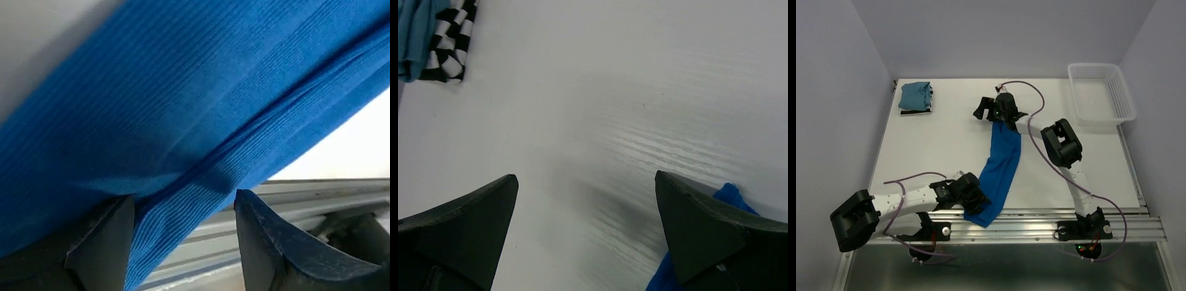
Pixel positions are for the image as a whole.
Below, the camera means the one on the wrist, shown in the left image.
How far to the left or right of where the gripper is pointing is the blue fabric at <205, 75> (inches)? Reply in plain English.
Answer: Estimate: 0.3 inches right.
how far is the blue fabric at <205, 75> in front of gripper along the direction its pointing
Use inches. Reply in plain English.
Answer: Around 0.3 inches to go.
